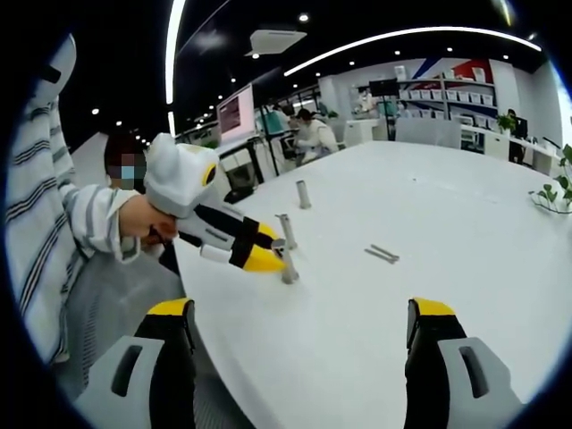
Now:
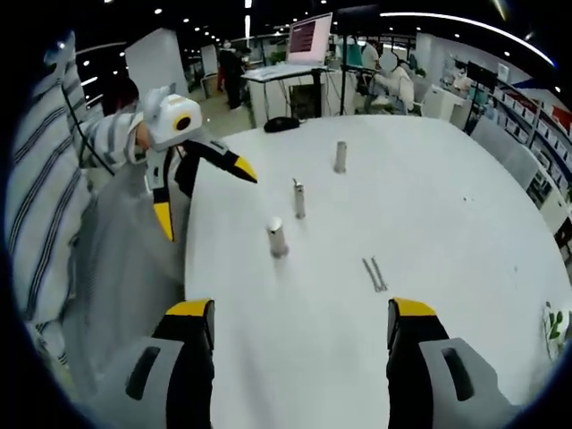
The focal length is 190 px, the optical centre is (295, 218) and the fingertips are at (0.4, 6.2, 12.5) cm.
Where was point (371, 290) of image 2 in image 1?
[385, 264]
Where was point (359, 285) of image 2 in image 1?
[372, 267]
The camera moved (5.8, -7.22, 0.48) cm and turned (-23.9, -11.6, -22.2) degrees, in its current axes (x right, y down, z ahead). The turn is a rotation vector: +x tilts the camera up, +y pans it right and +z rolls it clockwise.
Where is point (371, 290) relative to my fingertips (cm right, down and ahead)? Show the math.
Match in image 1: (385, 264)
Lens distortion: significant, but it mostly cancels in the depth
Corrected for the turn = (385, 264) rotated by (23.9, 11.6, 22.2) degrees = (419, 226)
Disparity in y = 226 - 290 = -64 px
Pixels from centre = 226 - 218 = 8 px
Depth = (focal length * move down - pixels from centre * move ahead) / disparity = (190 * (-7.22) - 8 * 0.48) / (-64) = (-1371.8 - 3.84) / (-64) = -1375.64 / (-64) = 21.5 cm
Right of the camera ~ 9.6 cm
Down from the camera ~ 9.2 cm
Offset = (right, down, depth) - fingertips = (9.6, 9.2, 21.5) - (0.4, 6.2, 12.5) = (9.2, 3.0, 9.0) cm
If I closed now, would that point be between the fingertips? no
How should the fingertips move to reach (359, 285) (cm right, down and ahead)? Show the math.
Match in image 1: (372, 267)
Lens distortion: small
Corrected for the turn = (372, 267) rotated by (23.9, 11.6, 22.2) degrees = (404, 223)
Disparity in y = 223 - 285 = -62 px
Pixels from centre = 223 - 218 = 5 px
Depth = (focal length * move down - pixels from centre * move ahead) / disparity = (190 * (-7.22) - 5 * 0.48) / (-62) = (-1371.8 - 2.4) / (-62) = -1374.2 / (-62) = 22.2 cm
Right of the camera ~ 8.2 cm
Down from the camera ~ 8.6 cm
Offset = (right, down, depth) - fingertips = (8.2, 8.6, 22.2) - (0.4, 6.2, 12.5) = (7.8, 2.4, 9.7) cm
If I closed now, would that point be between the fingertips? no
